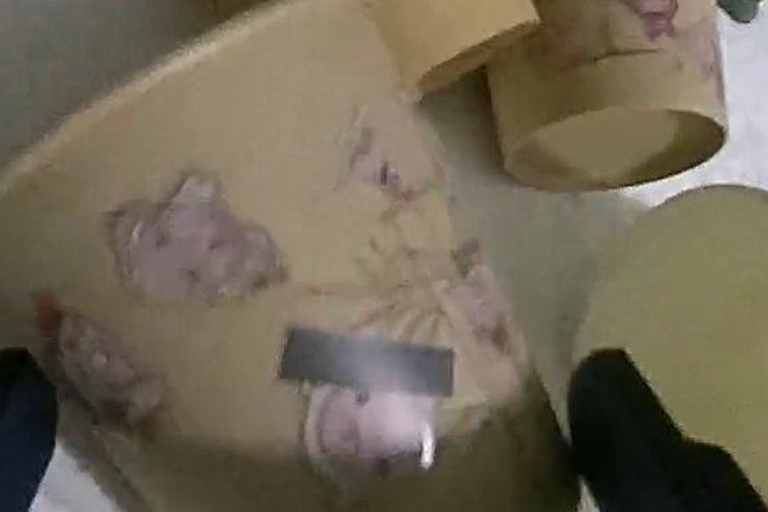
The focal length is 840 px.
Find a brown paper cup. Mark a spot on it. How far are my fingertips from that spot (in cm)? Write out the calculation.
Where the fingertips would meet: at (302, 359), depth ≈ 13.1 cm
Brown paper cup: at (238, 266), depth ≈ 8.7 cm
Forward = object depth - fingertip depth = 8.7 - 13.1 = -4.4 cm
Right of the fingertips ≈ -0.7 cm
Down from the fingertips ≈ -2.2 cm
Distance = √(forward² + right² + down²) = √((-4.4)² + (-0.7)² + (-2.2)²) = 5.0 cm
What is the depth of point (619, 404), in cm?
9.6
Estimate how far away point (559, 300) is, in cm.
18.8
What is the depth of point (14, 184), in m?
0.086
